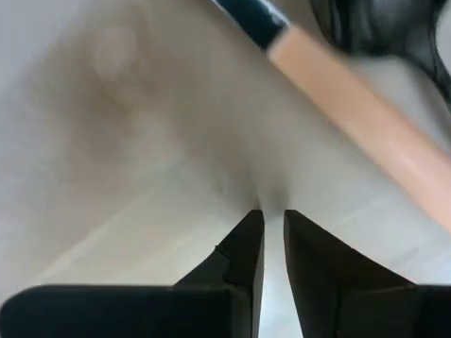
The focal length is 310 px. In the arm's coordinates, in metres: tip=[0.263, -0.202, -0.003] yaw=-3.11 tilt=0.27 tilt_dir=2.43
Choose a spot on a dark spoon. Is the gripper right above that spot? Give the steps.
Dark spoon: at (379, 25)
Spot straight below the gripper: (265, 216)
Offset right in the image ≈ 0.028 m
Offset up in the image ≈ 0.064 m
Image right, in the arm's axes = (cos(yaw), sin(yaw)) = (cos(-3.11), sin(-3.11)) = (-1.000, -0.032)
Image up, in the arm's axes = (-sin(yaw), cos(yaw)) = (0.032, -1.000)
Move = offset right · image right + offset up · image up = 0.028 · (-1.000, -0.032) + 0.064 · (0.032, -1.000) = (-0.026, -0.065) m
New position = tip + move = (0.263, -0.202) + (-0.026, -0.065) = (0.237, -0.267) m
Length of the move = √((-0.026)² + (-0.065)²) = 0.070 m
Lined up (within 0.02 m)? 0.070 ≥ 0.02, so no
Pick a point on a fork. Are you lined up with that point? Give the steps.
Fork: at (379, 140)
Spot straight below the gripper: (265, 216)
Offset right in the image ≈ 0.030 m
Offset up in the image ≈ 0.034 m
Image right, in the arm's axes = (cos(yaw), sin(yaw)) = (cos(-3.11), sin(-3.11)) = (-1.000, -0.032)
Image up, in the arm's axes = (-sin(yaw), cos(yaw)) = (0.032, -1.000)
Move = offset right · image right + offset up · image up = 0.030 · (-1.000, -0.032) + 0.034 · (0.032, -1.000) = (-0.029, -0.035) m
New position = tip + move = (0.263, -0.202) + (-0.029, -0.035) = (0.234, -0.237) m
Length of the move = √((-0.029)² + (-0.035)²) = 0.045 m
Lined up (within 0.02 m)? 0.045 ≥ 0.02, so no
